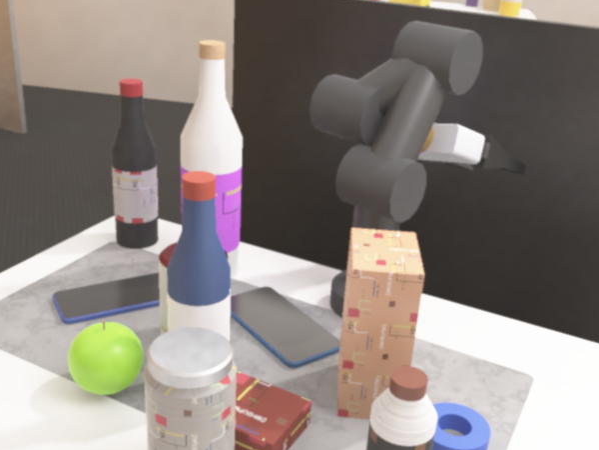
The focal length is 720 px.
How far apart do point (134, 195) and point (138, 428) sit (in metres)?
0.387

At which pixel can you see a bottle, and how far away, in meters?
(134, 173), 0.962 meters

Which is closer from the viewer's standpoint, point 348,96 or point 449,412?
point 449,412

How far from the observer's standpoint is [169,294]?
2.203 feet

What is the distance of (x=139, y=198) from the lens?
97.8 centimetres

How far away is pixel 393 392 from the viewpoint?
1.880 ft

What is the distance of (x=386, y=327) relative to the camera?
0.659 meters

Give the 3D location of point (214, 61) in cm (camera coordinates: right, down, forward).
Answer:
(-10.0, -19.1, 83.9)

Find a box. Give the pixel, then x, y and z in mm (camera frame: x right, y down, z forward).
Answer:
(267, 420), at (-29, 177, 649)

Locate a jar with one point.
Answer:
(190, 401)

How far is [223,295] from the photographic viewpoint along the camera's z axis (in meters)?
0.669

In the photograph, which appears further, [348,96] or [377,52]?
[377,52]

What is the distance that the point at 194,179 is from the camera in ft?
2.073

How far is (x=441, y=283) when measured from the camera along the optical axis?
1.299 m

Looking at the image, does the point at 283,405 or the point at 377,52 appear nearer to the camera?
the point at 283,405

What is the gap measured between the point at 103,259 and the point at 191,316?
355 mm

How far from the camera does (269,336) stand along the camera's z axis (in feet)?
2.666

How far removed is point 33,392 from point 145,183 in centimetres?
34.9

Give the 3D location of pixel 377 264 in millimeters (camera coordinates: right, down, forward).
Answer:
(71, 36, 647)

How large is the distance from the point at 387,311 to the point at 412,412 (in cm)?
10.9
